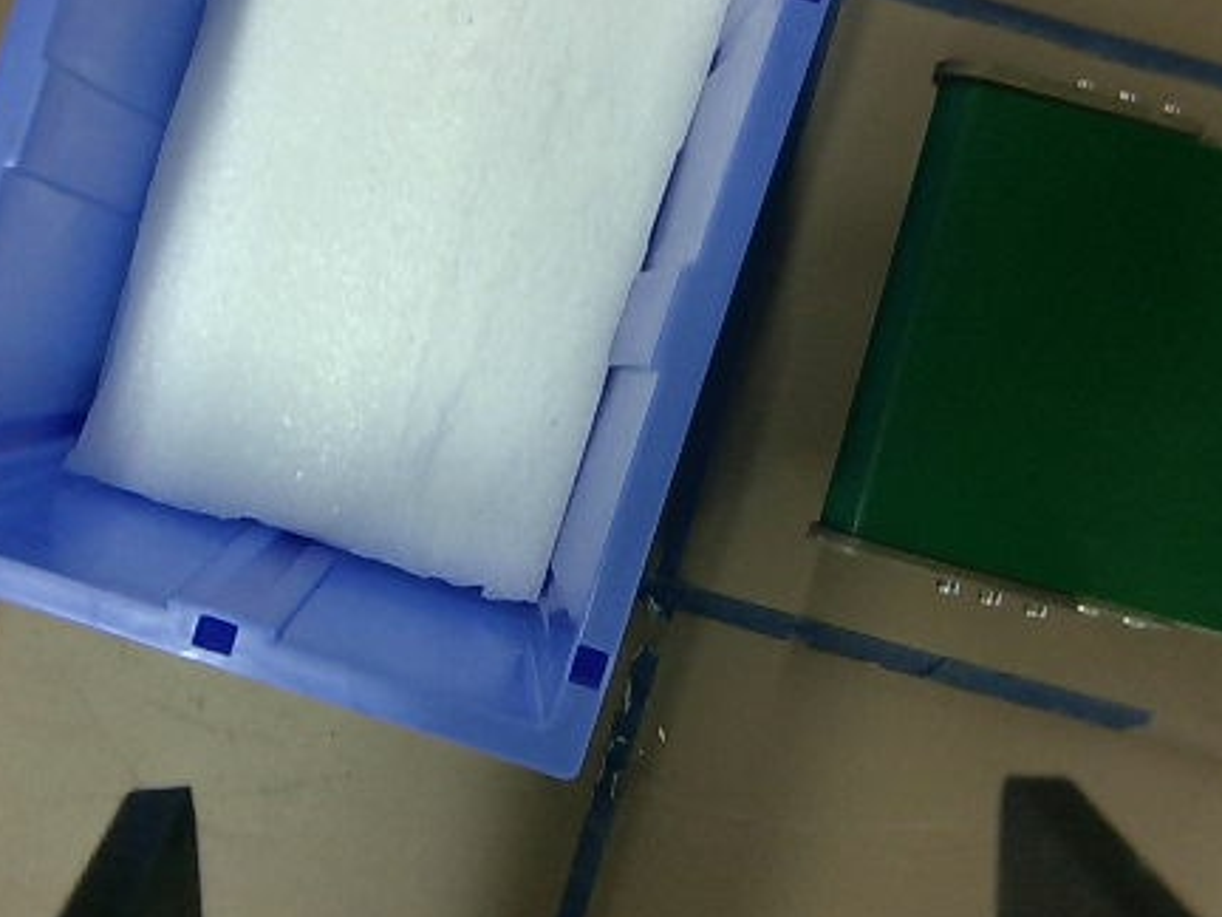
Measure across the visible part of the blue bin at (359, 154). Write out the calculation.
Actual size ≈ 19.7 cm
Edges: (7, 41), (733, 275)
Size in the image = sqrt((733 - 7)^2 + (275 - 41)^2) = 763 px
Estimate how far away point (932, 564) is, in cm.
41.4
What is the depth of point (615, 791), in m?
0.48
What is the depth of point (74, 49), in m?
0.36
